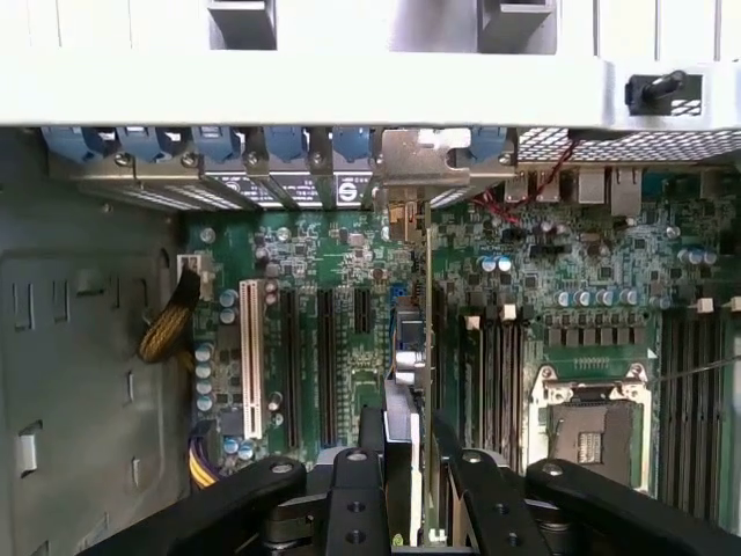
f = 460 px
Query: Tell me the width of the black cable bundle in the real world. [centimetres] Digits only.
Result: 1.2
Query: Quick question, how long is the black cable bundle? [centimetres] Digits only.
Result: 4.3
